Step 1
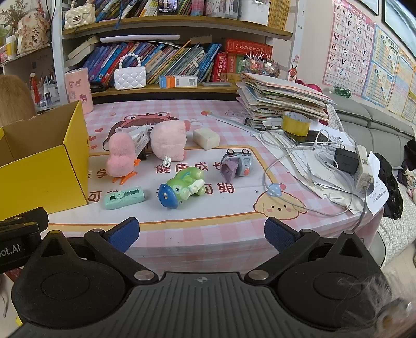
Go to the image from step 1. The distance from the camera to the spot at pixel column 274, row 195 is 0.332 m.
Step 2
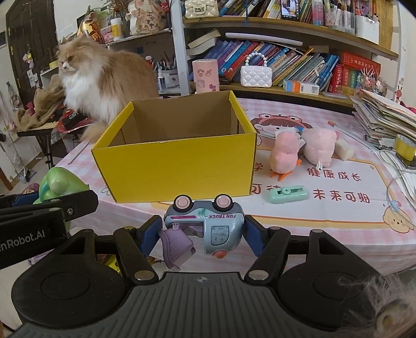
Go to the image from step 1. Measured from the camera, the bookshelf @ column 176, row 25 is 0.589 m away.
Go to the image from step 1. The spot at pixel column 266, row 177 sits 0.372 m from the camera.
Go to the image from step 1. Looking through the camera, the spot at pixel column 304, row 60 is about 0.898 m away.
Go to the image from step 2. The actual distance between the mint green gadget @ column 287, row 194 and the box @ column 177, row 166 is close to 0.181 m.
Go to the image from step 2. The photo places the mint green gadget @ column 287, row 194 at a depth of 0.293 m.
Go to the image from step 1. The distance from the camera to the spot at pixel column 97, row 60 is 0.613 m.
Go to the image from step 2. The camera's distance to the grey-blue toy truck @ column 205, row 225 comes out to 0.118 m.
